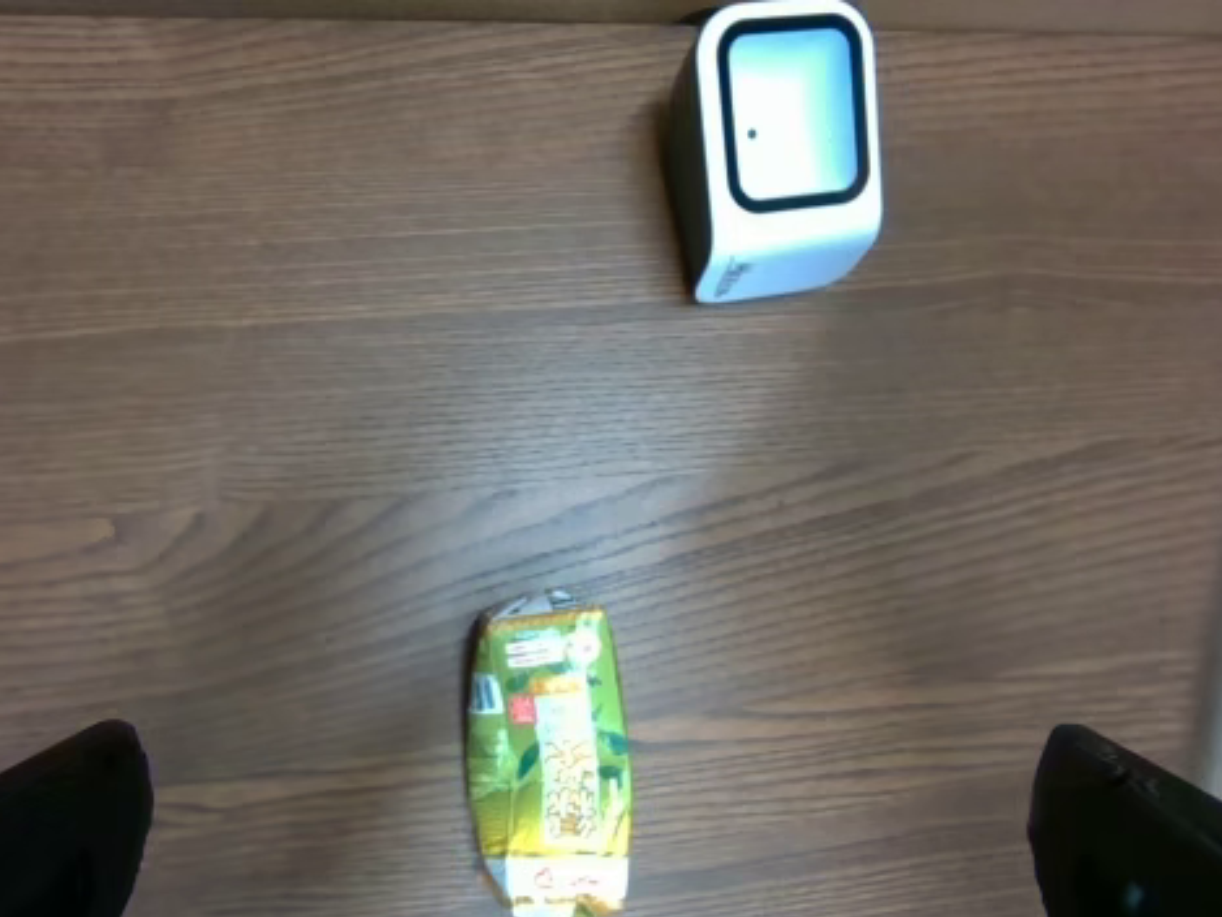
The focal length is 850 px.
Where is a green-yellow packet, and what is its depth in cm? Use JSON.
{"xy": [551, 772], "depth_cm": 37.1}
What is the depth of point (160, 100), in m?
0.42
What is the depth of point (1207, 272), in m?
0.51
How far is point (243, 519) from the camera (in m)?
0.40
